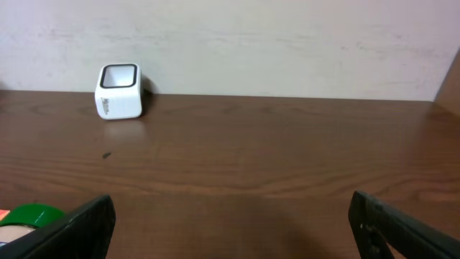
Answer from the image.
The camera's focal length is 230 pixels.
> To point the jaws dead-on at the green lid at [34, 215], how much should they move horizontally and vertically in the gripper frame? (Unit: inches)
Move 6.9 in to the left and 3.4 in down.
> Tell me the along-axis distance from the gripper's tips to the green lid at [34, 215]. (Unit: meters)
The green lid at [34, 215]: 0.084 m.
